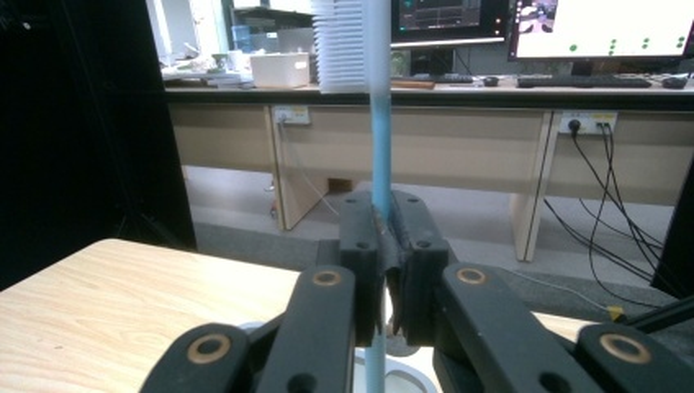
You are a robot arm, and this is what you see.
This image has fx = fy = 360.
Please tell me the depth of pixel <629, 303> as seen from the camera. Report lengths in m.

1.22

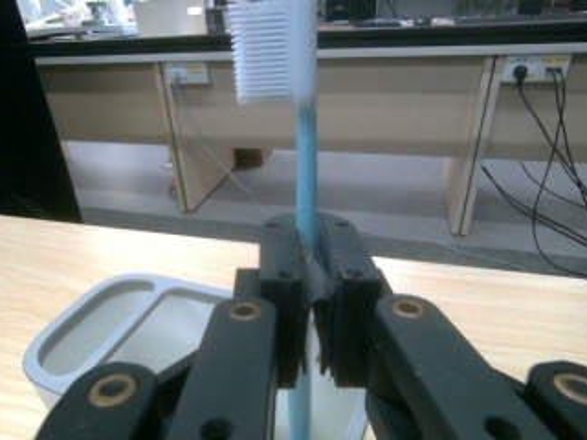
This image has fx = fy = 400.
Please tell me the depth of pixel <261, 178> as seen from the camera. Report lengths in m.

2.01

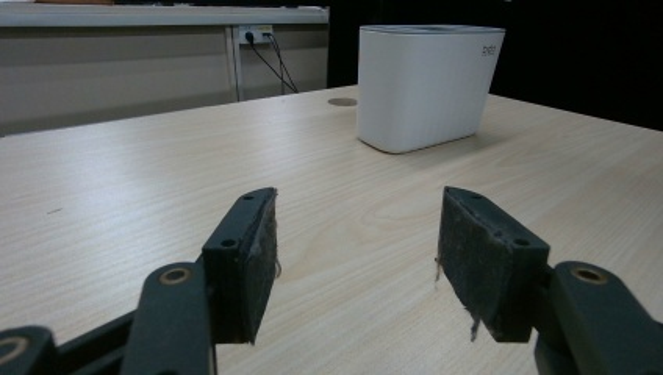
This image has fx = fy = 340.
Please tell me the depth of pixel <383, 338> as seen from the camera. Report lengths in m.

0.15

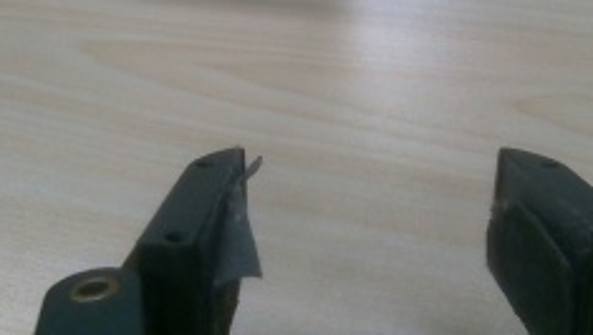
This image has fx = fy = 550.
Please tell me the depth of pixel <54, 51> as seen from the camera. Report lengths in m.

0.20

